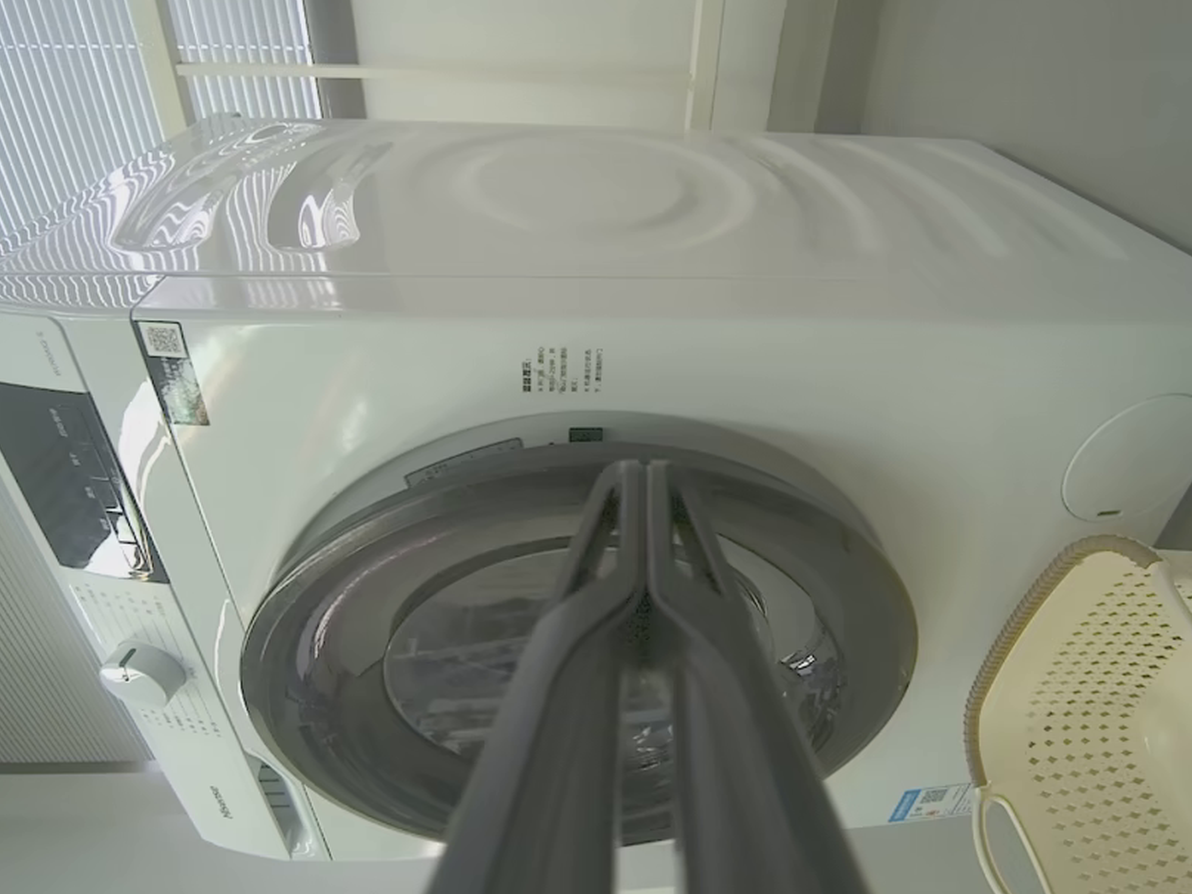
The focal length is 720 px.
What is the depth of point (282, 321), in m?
0.399
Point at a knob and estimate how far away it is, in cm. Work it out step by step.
Location: (144, 674)
Edge pixels: (112, 653), (170, 696)
Apparent size = sqrt((170 - 112)**2 + (696 - 653)**2) = 72 px
Actual size ~ 5.4 cm
Depth = focal length * actual size / apparent size = 720 * 5.4 / 72 = 54.0 cm
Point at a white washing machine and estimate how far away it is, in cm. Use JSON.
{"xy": [313, 356], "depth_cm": 40.8}
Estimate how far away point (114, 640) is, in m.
0.548
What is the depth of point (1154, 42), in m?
0.588
